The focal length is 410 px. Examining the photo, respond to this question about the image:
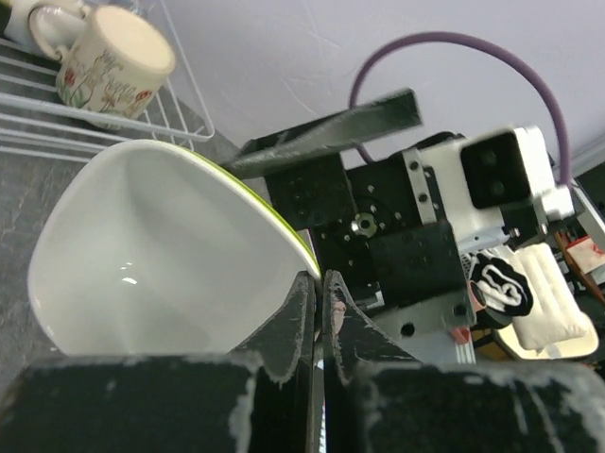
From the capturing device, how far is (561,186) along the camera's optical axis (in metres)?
0.226

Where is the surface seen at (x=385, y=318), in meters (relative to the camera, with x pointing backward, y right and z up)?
(-0.216, 0.044, -0.049)

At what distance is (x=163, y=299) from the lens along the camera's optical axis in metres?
0.180

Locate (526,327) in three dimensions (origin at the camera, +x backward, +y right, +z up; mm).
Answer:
(-1801, 1023, -465)

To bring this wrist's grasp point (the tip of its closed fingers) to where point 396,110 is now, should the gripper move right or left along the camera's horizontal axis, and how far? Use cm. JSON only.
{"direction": "right", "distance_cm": 4.5}

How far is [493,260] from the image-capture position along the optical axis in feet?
3.267

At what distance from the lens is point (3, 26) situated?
468mm

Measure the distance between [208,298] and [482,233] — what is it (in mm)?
166

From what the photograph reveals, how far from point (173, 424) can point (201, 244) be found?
14.0cm

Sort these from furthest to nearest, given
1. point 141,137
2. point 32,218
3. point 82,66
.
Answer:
point 141,137 → point 82,66 → point 32,218

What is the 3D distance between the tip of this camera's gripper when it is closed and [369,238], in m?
0.112

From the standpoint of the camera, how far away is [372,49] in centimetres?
66.3

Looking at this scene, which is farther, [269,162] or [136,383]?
[269,162]

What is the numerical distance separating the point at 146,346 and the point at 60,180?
395 mm

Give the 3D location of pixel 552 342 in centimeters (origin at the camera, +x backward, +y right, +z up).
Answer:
(-175.9, 112.4, -52.1)

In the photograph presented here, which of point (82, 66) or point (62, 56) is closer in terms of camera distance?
point (82, 66)

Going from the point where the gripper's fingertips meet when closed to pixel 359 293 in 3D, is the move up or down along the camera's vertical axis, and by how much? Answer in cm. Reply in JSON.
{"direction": "down", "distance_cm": 2.4}

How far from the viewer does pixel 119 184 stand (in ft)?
0.504

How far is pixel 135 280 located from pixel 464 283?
172mm

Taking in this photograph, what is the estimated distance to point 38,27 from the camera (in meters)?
0.506

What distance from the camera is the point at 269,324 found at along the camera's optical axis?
0.309 ft

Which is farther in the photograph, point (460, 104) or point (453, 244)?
point (460, 104)

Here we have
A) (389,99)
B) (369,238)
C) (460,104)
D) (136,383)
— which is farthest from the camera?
(460,104)

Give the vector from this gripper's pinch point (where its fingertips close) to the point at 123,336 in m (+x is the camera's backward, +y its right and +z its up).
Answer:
(-0.024, -0.081, -0.027)

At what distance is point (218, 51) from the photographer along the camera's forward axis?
69.6 cm

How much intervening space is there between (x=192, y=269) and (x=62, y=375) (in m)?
0.144

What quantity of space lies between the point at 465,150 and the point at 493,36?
0.504m
